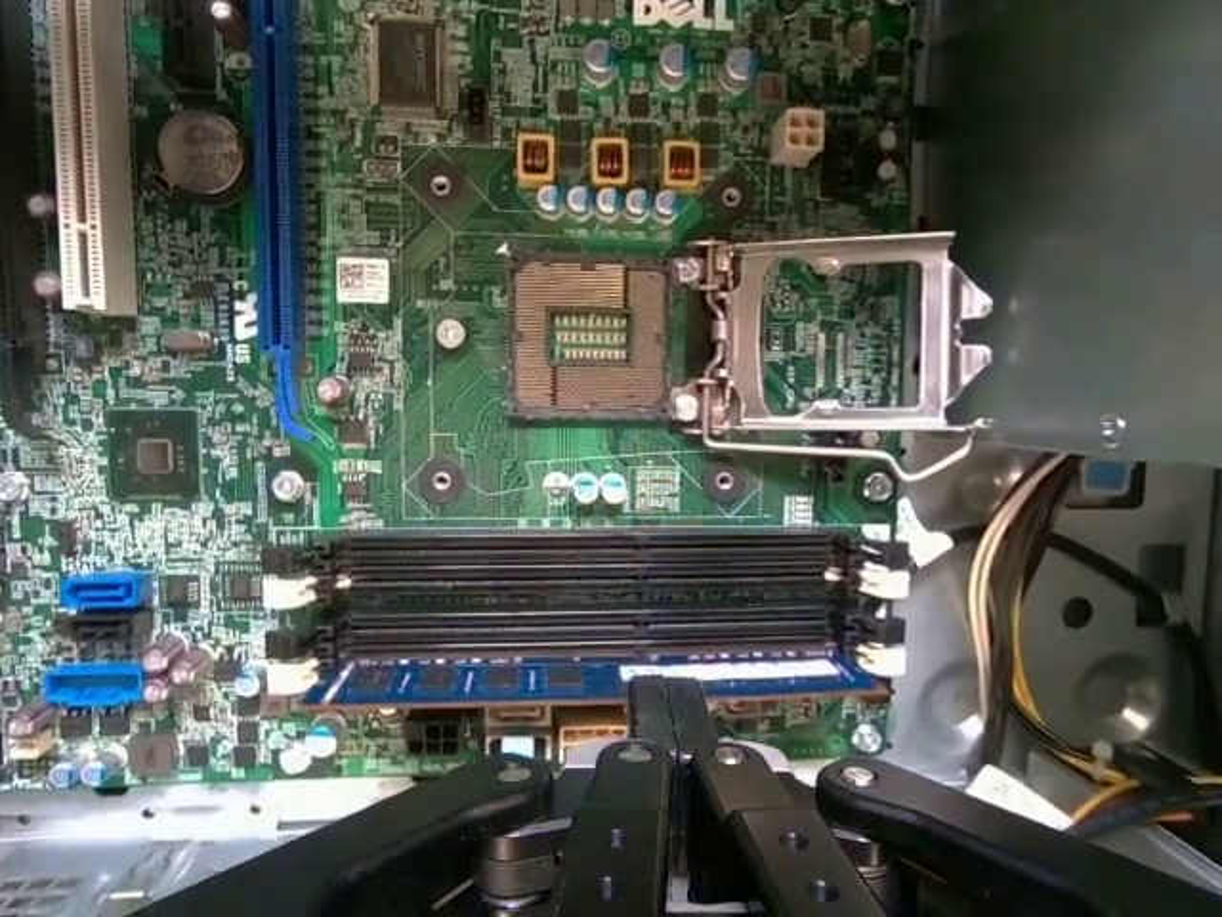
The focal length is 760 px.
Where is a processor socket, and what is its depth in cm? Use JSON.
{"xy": [583, 337], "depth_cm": 19.7}
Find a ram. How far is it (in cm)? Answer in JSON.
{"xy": [495, 679], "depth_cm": 18.0}
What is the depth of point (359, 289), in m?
0.191
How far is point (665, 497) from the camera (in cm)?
20.4
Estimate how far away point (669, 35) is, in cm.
19.3
